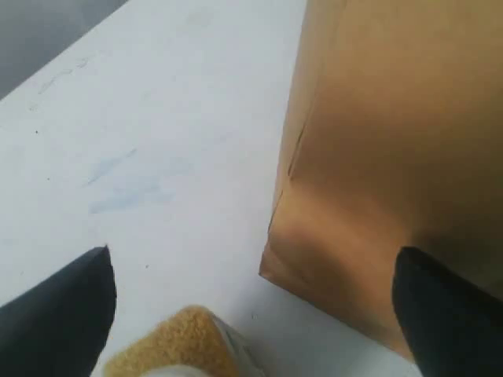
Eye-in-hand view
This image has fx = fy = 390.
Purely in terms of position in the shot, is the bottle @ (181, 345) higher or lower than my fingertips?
lower
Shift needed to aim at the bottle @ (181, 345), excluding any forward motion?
left 3.0 centimeters, down 5.2 centimeters
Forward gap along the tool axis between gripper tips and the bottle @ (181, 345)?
2.4 centimeters
